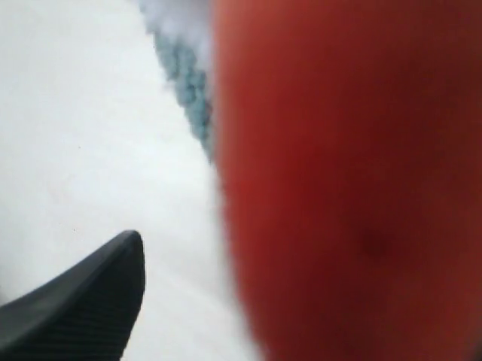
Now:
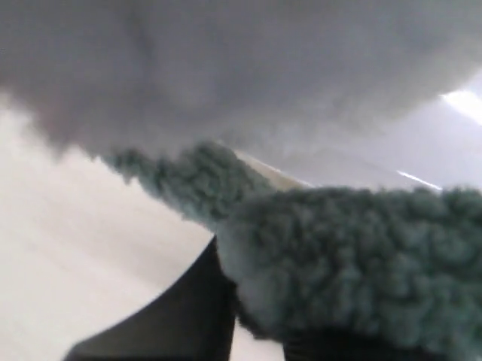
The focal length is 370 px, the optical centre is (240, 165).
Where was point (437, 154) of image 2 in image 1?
out of view
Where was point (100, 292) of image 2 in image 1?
out of view
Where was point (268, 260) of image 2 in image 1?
moved
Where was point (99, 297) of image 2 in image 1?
out of view
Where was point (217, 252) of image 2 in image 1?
on the gripper
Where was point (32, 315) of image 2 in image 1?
out of view
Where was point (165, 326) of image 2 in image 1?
on the gripper
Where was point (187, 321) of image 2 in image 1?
on the gripper
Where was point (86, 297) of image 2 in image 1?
out of view
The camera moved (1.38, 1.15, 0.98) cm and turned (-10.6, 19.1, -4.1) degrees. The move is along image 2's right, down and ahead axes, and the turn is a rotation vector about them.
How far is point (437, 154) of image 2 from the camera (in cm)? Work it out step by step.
Match in image 1: out of view, so can't triangulate
Estimated depth ~ 15.0 cm
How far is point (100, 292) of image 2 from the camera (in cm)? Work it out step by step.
Match in image 1: out of view, so can't triangulate
Estimated depth ~ 20.5 cm
